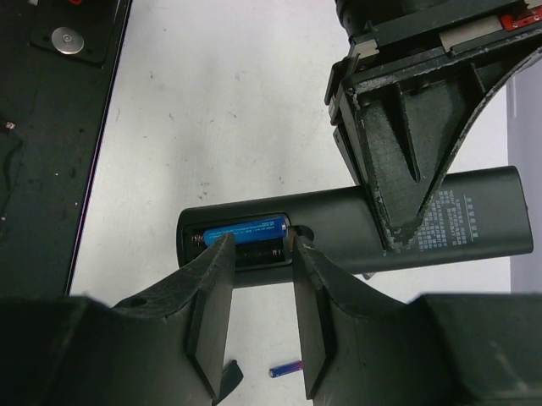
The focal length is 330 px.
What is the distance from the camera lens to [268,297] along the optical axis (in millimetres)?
407

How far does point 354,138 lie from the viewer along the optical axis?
0.16 m

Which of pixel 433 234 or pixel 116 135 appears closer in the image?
pixel 433 234

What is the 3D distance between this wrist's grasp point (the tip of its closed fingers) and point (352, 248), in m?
0.05

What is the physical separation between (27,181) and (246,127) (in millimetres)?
244

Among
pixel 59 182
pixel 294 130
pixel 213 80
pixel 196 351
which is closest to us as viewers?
pixel 196 351

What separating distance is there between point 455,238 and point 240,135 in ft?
1.00

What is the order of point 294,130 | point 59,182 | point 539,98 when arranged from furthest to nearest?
point 539,98
point 294,130
point 59,182

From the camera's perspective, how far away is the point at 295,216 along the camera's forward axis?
0.565 feet

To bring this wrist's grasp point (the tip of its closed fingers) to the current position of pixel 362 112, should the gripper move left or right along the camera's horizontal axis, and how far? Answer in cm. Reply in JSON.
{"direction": "right", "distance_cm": 4.9}

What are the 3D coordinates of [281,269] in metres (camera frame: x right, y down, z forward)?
(0.006, 0.034, 0.169)

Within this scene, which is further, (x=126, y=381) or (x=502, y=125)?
(x=502, y=125)

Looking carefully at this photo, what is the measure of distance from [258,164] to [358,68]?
278 mm

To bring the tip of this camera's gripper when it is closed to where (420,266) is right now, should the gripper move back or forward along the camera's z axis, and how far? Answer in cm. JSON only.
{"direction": "forward", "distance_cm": 2.0}

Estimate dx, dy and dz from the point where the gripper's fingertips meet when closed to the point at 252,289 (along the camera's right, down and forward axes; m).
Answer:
(-0.017, 0.087, 0.252)

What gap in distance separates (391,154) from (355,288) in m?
0.10

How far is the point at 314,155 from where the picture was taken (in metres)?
0.46

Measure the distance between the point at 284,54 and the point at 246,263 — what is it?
1.244ft

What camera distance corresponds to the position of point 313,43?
48.7cm

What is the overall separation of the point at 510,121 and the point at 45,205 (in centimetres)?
81.6

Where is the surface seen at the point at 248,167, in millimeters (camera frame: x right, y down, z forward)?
(-26, -44, 420)

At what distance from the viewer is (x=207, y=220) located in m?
0.18

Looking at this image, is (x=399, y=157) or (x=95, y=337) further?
(x=399, y=157)

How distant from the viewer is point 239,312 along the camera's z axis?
15.37 inches

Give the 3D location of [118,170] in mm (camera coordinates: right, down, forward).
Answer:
(-162, -34, 357)

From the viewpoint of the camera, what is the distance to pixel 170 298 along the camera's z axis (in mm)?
78

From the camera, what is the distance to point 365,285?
0.09 metres
